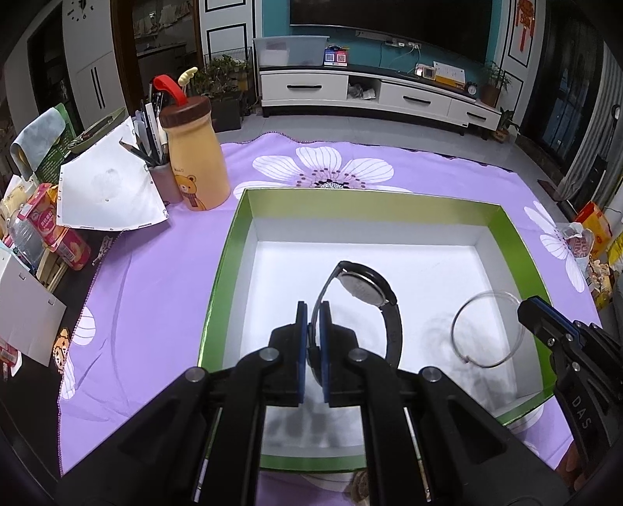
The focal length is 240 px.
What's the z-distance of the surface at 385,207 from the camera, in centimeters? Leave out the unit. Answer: 21.7
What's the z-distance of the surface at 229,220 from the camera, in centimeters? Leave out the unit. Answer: 27.9
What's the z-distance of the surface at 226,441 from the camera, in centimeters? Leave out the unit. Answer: 3.8
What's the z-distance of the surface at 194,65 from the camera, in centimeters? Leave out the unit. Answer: 240.8
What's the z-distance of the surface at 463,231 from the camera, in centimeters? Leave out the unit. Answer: 23.5
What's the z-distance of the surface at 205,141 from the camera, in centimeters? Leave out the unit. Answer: 23.7
